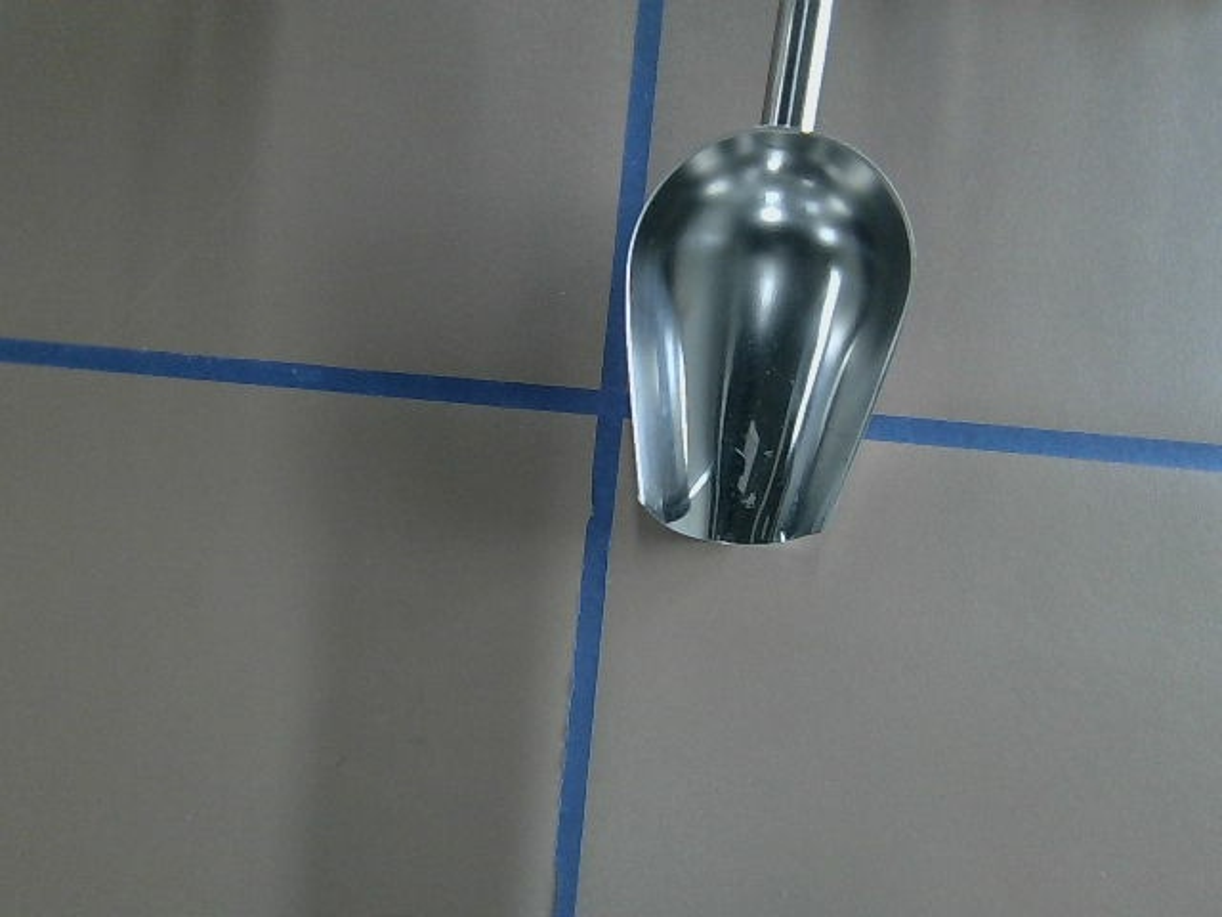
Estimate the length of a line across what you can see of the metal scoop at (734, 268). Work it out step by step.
True size ≈ 9.6 cm
Opposite edges: (629, 262), (909, 280)
Apparent size = √((909 − 629)² + (280 − 262)²) = 281 px
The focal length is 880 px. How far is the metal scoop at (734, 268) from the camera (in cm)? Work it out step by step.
Distance from the camera = focal length × true size / apparent size = 880 × 9.6 / 281 = 30.1 cm
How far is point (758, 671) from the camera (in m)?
0.342
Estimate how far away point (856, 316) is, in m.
0.306
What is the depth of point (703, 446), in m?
0.322
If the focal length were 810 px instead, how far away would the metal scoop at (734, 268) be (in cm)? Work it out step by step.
Distance from the camera = focal length × true size / apparent size = 810 × 9.6 / 281 = 27.7 cm
